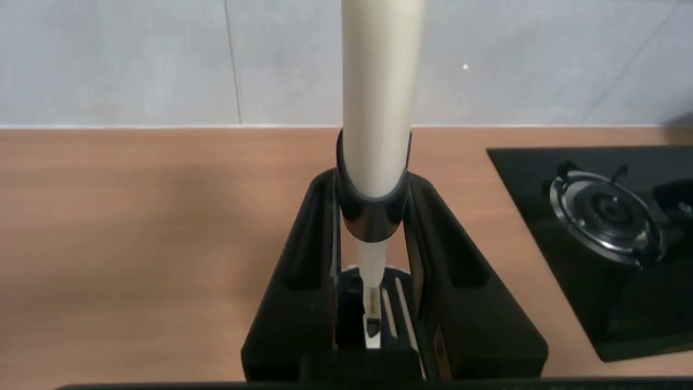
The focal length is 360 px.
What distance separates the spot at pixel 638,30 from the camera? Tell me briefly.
The camera is 25.2 inches from the spot at pixel 638,30.
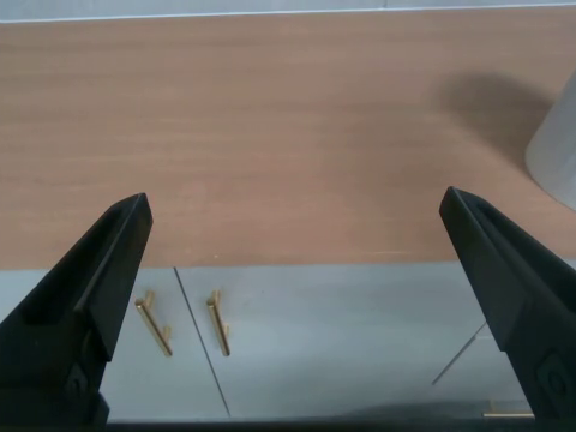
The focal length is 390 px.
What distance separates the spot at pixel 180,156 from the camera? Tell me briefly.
The camera is 17.8 inches from the spot at pixel 180,156.
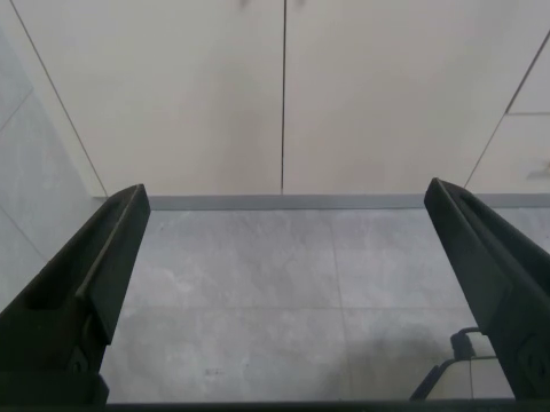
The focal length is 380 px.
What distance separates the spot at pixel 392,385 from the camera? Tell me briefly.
The camera is 29.2 inches from the spot at pixel 392,385.
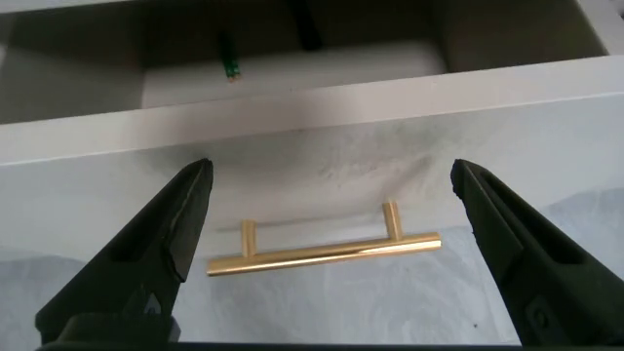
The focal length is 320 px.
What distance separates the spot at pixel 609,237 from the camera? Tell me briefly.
The camera is 27.6 inches from the spot at pixel 609,237.
